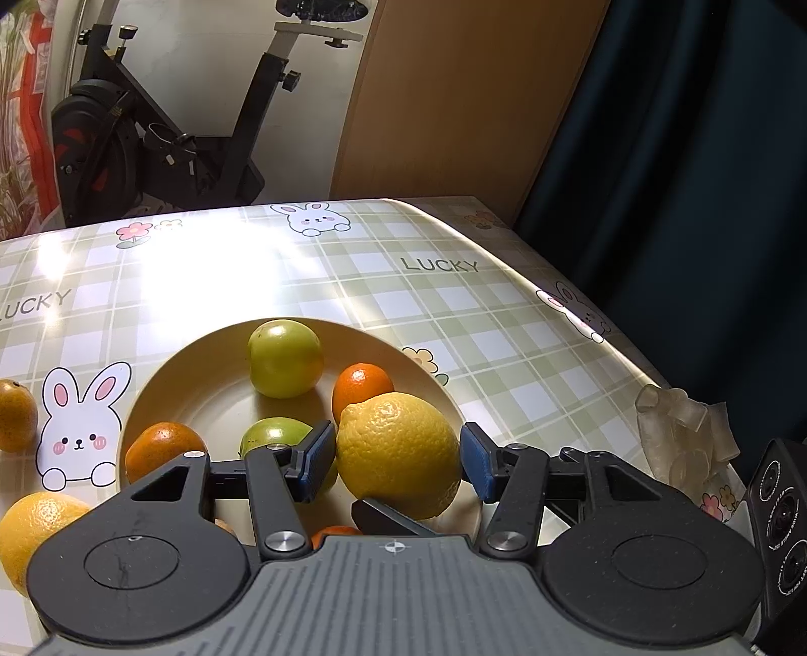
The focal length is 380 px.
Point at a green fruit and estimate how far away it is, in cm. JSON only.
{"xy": [287, 361], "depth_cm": 20.4}
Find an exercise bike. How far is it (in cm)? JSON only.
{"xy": [119, 149], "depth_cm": 73.5}
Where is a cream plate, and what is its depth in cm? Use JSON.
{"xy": [203, 388], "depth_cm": 20.7}
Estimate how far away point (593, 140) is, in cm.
44.5
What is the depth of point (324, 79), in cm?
96.3
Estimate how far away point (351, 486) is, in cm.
14.5
